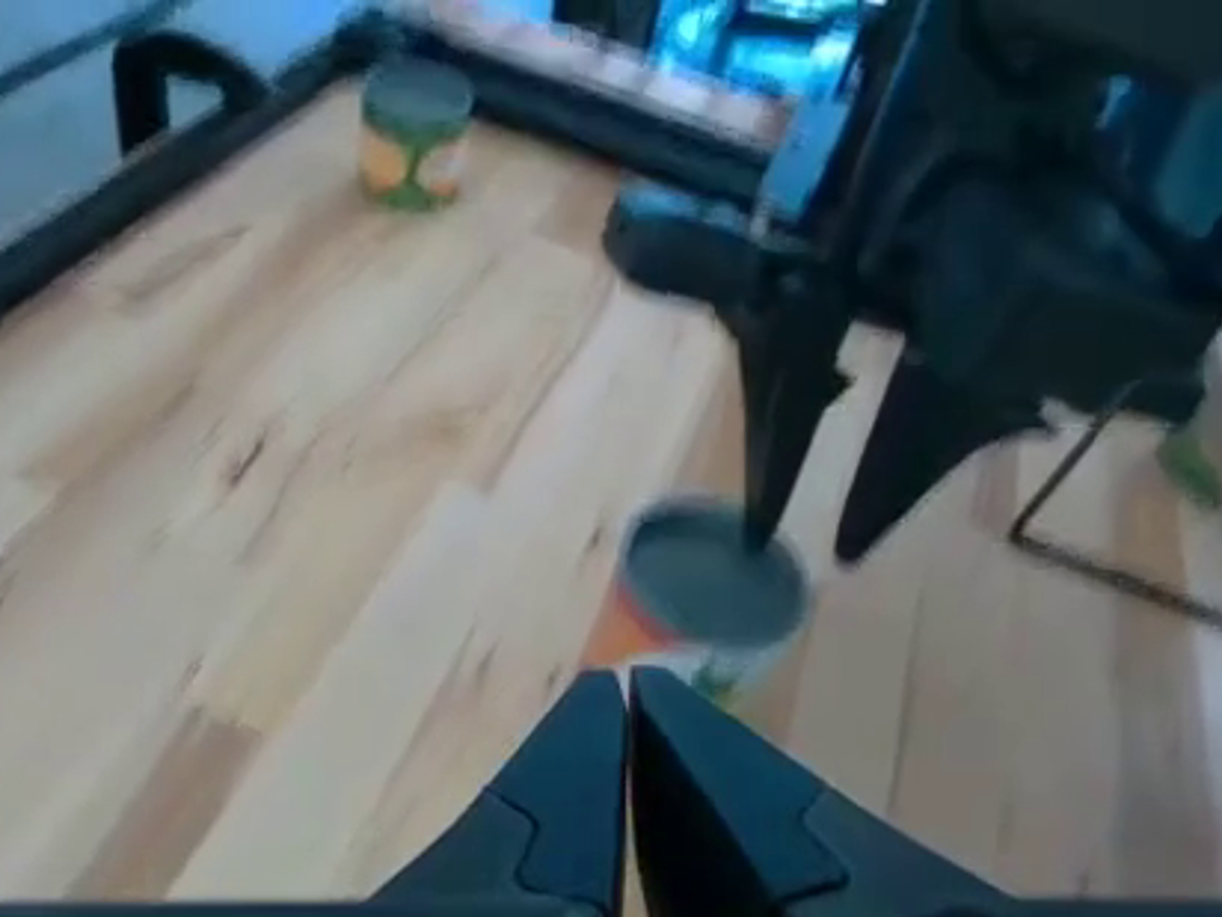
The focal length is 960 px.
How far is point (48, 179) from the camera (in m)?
2.040
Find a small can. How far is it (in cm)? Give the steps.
Pixel: (707, 606)
Edges: (618, 571), (795, 630)
Size in pixels = √((795 − 618)² + (630 − 571)²) = 187 px
Physical size ≈ 6.1 cm
Distance = focal length × physical size / size in pixels = 960 × 6.1 / 187 = 31.3 cm
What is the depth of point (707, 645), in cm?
30.6
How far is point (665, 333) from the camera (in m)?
0.545
